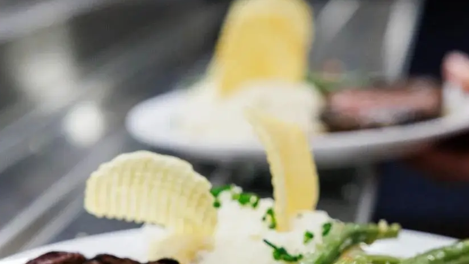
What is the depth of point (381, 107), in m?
0.777
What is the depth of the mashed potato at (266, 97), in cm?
79.2
